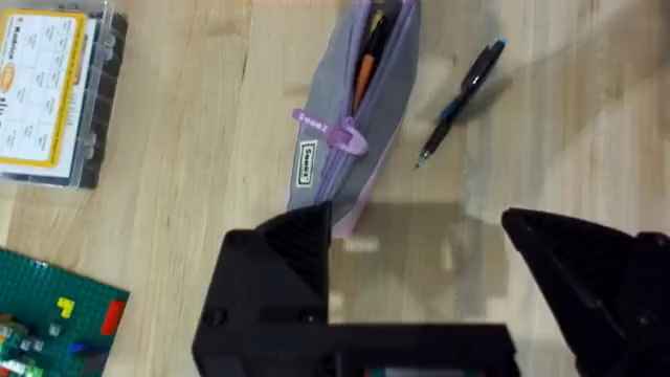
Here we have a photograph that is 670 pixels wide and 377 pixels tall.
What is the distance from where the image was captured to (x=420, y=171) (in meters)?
0.364

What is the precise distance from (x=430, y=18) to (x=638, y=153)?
22.9 cm

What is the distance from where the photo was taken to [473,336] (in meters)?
0.096

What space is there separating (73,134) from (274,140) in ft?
0.628

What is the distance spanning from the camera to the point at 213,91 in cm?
39.5

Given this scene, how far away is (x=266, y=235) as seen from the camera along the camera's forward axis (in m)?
0.152

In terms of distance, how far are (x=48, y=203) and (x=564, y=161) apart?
0.515m

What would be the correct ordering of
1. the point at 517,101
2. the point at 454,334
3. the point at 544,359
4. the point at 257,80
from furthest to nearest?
the point at 257,80 → the point at 517,101 → the point at 544,359 → the point at 454,334

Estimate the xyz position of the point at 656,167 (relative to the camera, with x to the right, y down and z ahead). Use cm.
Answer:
(29.3, -2.3, 34.3)

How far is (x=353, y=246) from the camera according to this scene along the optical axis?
36.1 centimetres

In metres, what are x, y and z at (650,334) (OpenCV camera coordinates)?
(0.100, 0.044, 0.119)

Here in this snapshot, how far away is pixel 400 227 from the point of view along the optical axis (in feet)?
1.178

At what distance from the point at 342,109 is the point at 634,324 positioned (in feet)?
0.675

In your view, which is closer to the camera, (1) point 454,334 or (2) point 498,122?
(1) point 454,334

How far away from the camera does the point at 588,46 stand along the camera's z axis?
1.191 ft

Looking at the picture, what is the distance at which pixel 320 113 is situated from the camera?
0.972 ft

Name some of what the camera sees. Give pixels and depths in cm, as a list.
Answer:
- pouch (356, 115): 27.7 cm

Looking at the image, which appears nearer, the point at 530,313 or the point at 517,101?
the point at 530,313
